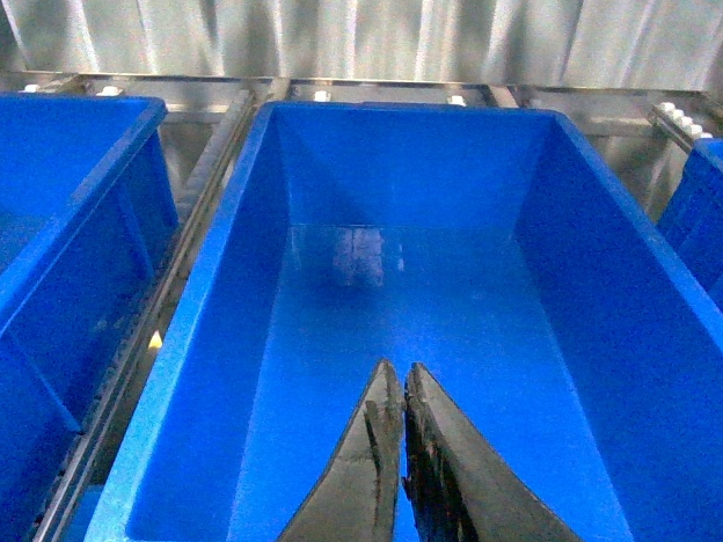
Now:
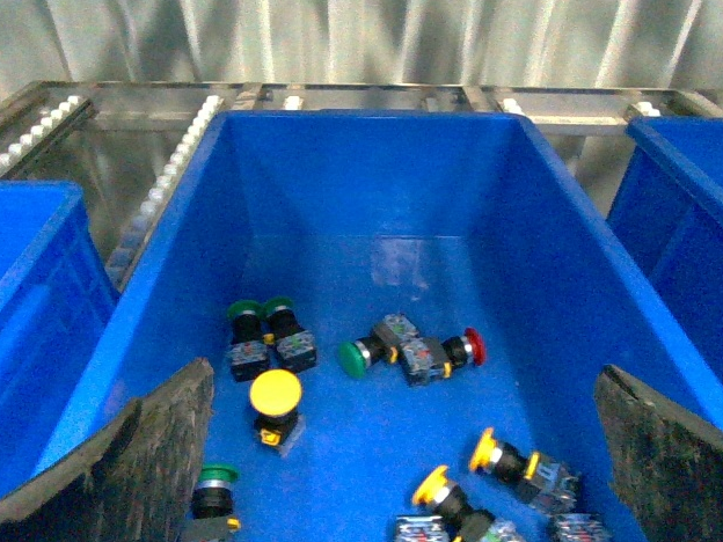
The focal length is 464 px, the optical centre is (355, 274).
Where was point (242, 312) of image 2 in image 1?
moved
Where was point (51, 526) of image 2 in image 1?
on the gripper
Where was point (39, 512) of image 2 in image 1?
on the gripper
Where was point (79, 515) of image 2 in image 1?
on the gripper
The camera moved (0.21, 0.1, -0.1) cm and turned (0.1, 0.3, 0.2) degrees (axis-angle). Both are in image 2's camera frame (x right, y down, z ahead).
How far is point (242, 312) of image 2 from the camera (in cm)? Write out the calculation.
Match in image 1: it moved, so can't triangulate
Depth ≈ 48.6 cm
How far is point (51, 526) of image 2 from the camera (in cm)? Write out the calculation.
Match in image 1: it moves with the camera, so can't triangulate
Depth ≈ 5.8 cm
